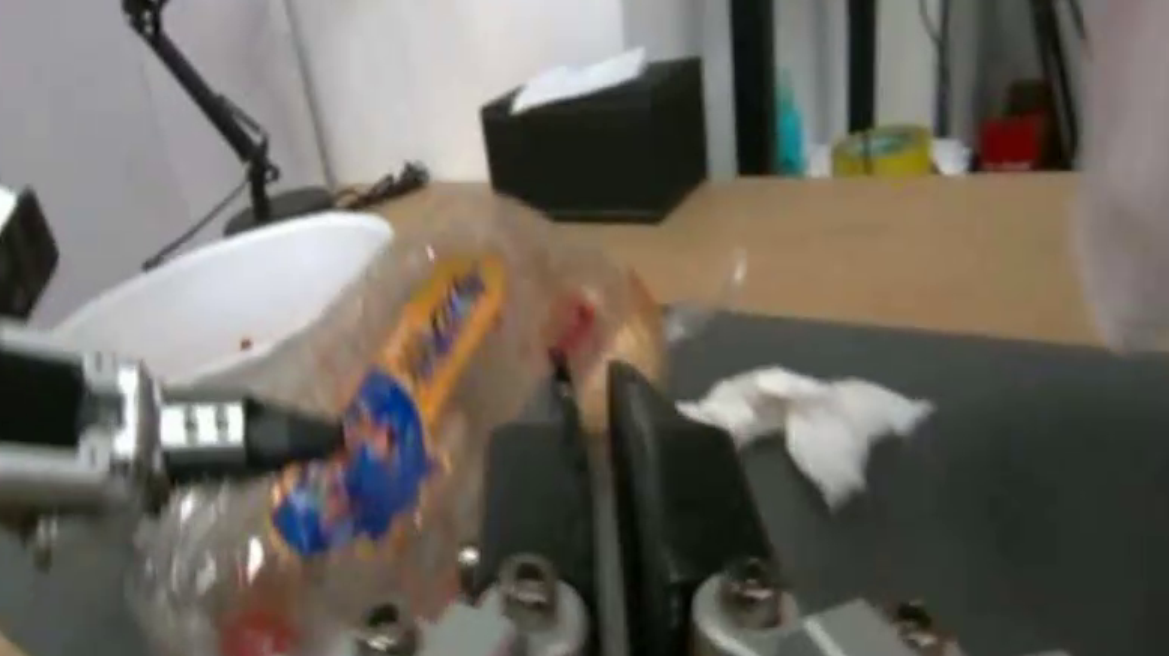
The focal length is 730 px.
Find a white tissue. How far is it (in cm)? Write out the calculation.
Pixel: (562, 83)
Opposite edges: (514, 96), (645, 60)
Size in pixels = √((645 − 514)² + (96 − 60)²) = 136 px
Actual size ≈ 13.9 cm
Depth = focal length × actual size ÷ size in pixels = 730 × 13.9 ÷ 136 = 74.6 cm
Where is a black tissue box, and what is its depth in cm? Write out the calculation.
Pixel: (613, 153)
Opposite edges: (490, 168), (704, 134)
Size in pixels = √((704 − 490)² + (168 − 134)²) = 217 px
Actual size ≈ 22.9 cm
Depth = focal length × actual size ÷ size in pixels = 730 × 22.9 ÷ 217 = 77.0 cm
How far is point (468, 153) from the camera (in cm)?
103.4
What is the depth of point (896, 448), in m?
0.371
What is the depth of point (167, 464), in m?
0.247
